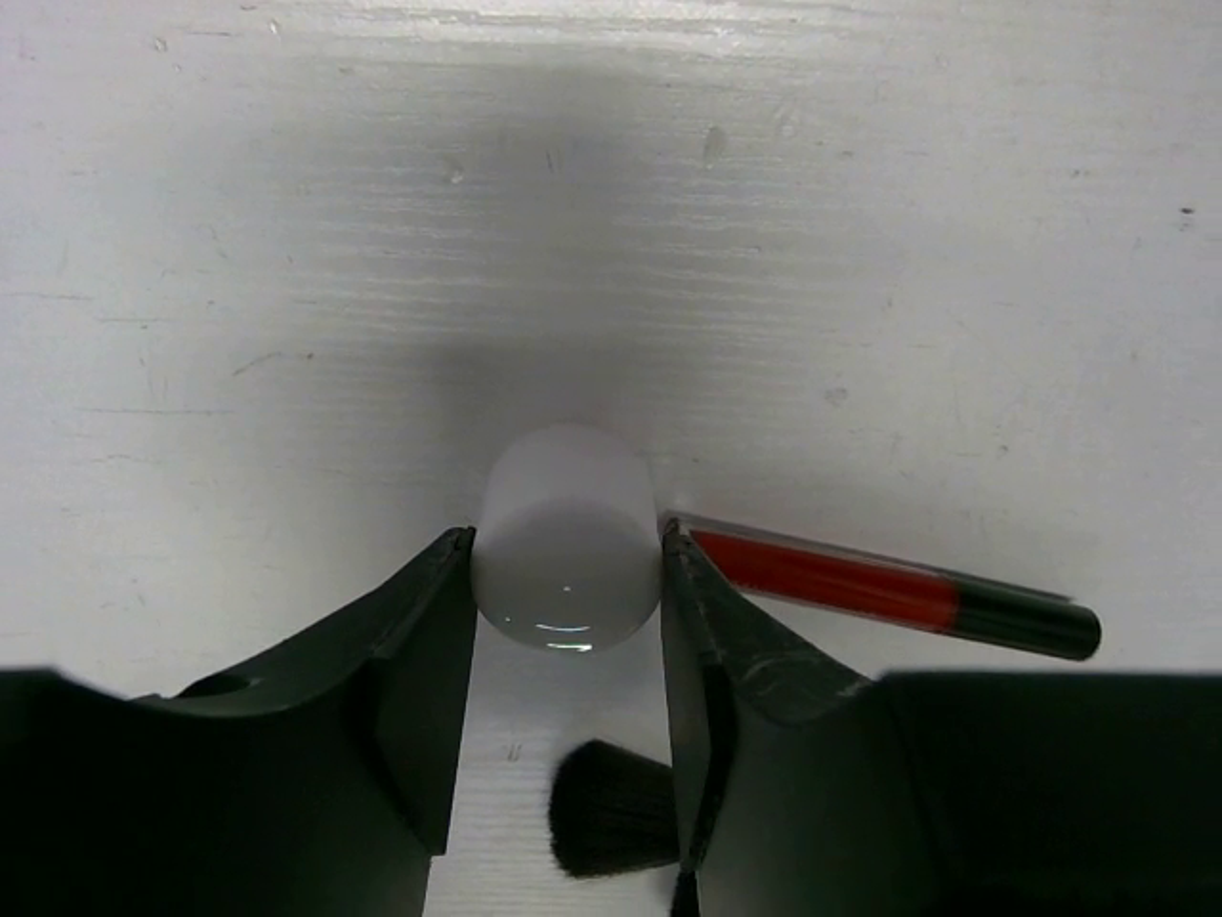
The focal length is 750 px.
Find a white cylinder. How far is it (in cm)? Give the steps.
Location: (566, 562)
Edges: (566, 425), (566, 650)
Span in the image = 650 - 425 = 225 px
Real span: about 4.3 cm
Depth = focal length * real span / span in the image = 750 * 4.3 / 225 = 14.3 cm
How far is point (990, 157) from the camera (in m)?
0.131
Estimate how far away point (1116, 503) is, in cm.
16.6
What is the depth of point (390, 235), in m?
0.134
